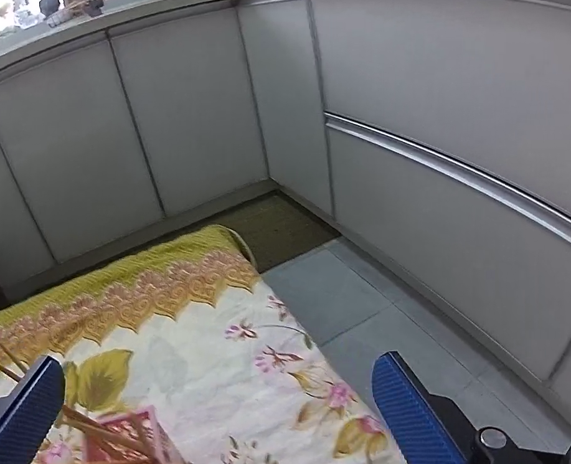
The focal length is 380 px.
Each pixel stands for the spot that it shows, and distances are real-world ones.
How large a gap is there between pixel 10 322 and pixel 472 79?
2.856 feet

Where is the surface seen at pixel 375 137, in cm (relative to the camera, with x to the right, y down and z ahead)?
(20.0, -20.4, 80.3)

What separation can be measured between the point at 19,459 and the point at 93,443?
276mm

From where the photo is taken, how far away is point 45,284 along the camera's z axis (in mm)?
1079

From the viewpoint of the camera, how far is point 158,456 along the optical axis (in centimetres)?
26.3

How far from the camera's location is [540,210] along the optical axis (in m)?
0.50

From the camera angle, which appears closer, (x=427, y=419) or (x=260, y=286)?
(x=427, y=419)

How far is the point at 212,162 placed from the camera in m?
1.24

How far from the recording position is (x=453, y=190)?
2.175 ft

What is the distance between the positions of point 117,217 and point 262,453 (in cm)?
98.0

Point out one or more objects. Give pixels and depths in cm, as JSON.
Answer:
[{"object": "cabinets", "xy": [476, 91], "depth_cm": 52.9}]

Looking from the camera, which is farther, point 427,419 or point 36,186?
point 36,186

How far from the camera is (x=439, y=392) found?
698 millimetres

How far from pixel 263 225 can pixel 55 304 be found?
79.5cm

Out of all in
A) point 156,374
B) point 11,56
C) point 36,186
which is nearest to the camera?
point 156,374

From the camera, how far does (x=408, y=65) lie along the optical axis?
62.6 cm

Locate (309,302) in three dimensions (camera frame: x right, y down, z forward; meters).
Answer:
(0.064, 0.177, 0.964)

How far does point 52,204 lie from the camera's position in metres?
1.00
